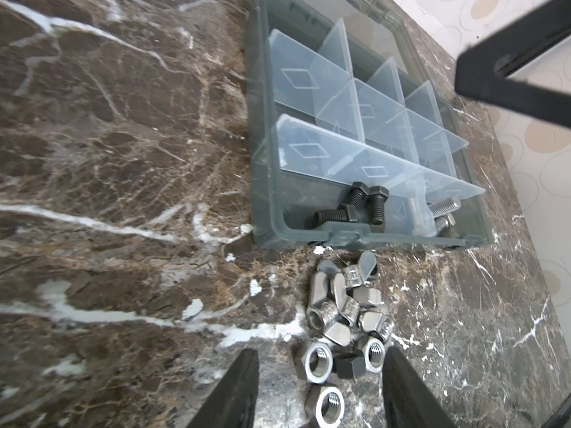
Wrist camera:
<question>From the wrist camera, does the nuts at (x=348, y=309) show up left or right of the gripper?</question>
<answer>right</answer>
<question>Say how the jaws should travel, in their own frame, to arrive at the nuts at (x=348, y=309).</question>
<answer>right 1.0 in, down 2.2 in, forward 3.3 in</answer>
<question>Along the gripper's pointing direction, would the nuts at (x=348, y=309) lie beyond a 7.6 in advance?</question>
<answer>no</answer>
